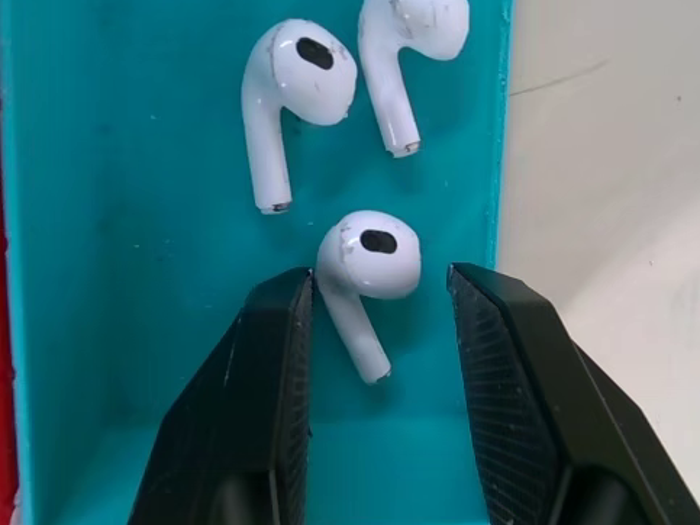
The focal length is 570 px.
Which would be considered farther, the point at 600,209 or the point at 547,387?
the point at 600,209

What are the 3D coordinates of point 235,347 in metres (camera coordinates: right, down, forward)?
(-0.014, 0.011, 0.072)

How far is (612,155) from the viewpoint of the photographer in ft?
0.427

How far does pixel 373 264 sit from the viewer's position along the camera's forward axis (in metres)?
0.105

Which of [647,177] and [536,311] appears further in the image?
[647,177]

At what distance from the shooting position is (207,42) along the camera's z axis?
0.105 metres

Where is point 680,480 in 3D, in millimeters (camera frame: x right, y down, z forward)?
(35, 23, 61)

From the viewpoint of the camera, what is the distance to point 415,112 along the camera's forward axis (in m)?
0.113

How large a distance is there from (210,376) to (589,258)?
0.099m

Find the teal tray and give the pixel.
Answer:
[113,327]

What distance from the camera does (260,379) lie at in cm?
6.7

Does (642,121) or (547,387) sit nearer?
(547,387)

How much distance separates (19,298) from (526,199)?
0.327ft

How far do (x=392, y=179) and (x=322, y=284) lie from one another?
0.025 metres

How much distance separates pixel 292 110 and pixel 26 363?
2.32 inches

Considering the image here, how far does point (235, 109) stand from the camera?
0.351 ft

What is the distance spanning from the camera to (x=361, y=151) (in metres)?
0.113

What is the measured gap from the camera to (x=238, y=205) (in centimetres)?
11.1
